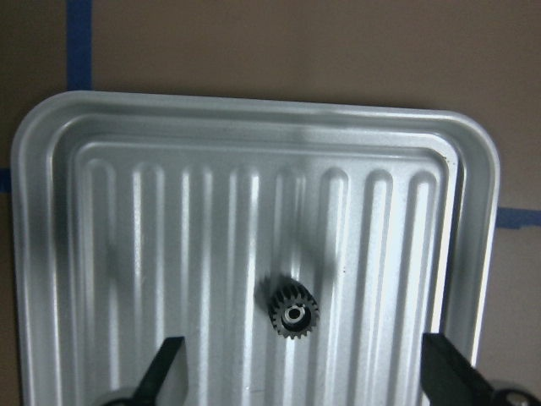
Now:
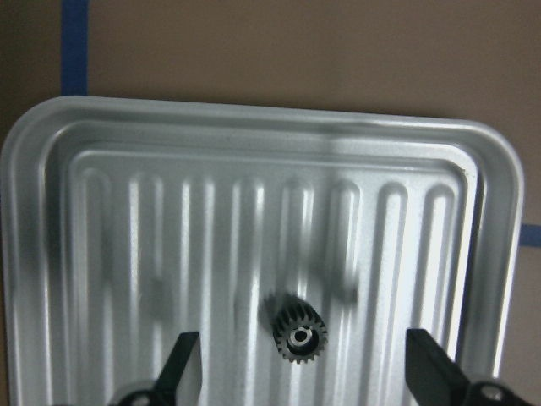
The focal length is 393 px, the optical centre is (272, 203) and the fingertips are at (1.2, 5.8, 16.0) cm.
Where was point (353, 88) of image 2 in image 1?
[342, 81]
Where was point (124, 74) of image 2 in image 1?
[126, 70]
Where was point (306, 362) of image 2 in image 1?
[299, 338]
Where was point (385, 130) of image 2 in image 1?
[372, 121]
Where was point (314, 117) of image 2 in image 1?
[305, 109]
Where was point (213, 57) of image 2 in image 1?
[210, 54]
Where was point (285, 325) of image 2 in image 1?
[280, 303]
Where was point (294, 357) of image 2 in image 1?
[288, 333]
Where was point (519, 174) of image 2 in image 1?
[495, 161]
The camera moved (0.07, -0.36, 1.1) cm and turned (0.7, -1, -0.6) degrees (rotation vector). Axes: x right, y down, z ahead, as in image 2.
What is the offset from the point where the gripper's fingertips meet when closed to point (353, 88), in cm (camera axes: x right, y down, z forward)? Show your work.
Same point in image 1: (342, 81)
Lens distortion: small
With the camera's turn undone = (342, 81) rotated by (-0.7, 1, 0.6) degrees = (350, 87)
Parallax in x = 350 − 353 = -3 px, too small to triangulate
Depth by eye ≈ 15.8 cm
Right of the camera = (x − centre x) × depth ÷ focal length = (353 − 272) × 15.8 ÷ 393 = 3.3 cm
Down from the camera = (y − centre y) × depth ÷ focal length = (88 − 203) × 15.8 ÷ 393 = -4.6 cm
Offset = (right, down, depth) − fingertips = (3.3, -4.6, 15.8) − (1.2, 5.8, 16.0) = (2.1, -10.4, -0.2) cm
Is that point where the fingertips would close? no
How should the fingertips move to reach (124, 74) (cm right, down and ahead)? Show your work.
Same point in image 1: (126, 70)
Lens distortion: small
With the camera's turn undone = (126, 70) rotated by (-0.7, 1, 0.6) degrees = (136, 75)
Parallax in x = 136 − 124 = 12 px
Pixels from centre = 136 − 272 = -136 px
Depth = (focal length × move right − pixels from centre × move ahead) ÷ parallax = (393 × 0.07 − (-136) × 1.1) ÷ 12 = (27.51 − (-149.6)) ÷ 12 = 177.11 ÷ 12 = 14.8 cm
Right of the camera = (x − centre x) × depth ÷ focal length = (124 − 272) × 14.8 ÷ 393 = -5.6 cm
Down from the camera = (y − centre y) × depth ÷ focal length = (74 − 203) × 14.8 ÷ 393 = -4.9 cm
Offset = (right, down, depth) − fingertips = (-5.6, -4.9, 14.8) − (1.2, 5.8, 16.0) = (-6.8, -10.7, -1.2) cm
Is that point where the fingertips would close? no
